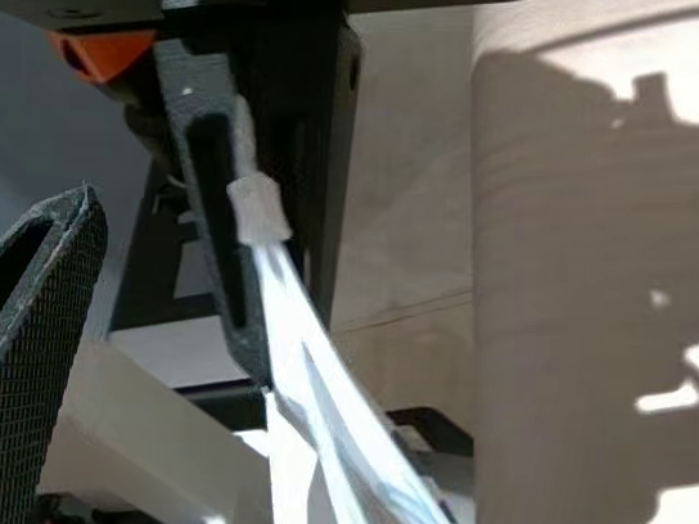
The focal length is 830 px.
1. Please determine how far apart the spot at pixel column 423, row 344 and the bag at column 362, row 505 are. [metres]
about 1.10 metres
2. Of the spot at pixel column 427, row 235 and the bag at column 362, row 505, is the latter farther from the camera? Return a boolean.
false
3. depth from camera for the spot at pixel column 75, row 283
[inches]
about 4 inches
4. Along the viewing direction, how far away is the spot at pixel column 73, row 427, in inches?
about 14 inches
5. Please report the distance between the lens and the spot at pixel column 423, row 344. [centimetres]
about 123 centimetres
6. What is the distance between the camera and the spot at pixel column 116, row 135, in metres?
about 1.09 metres
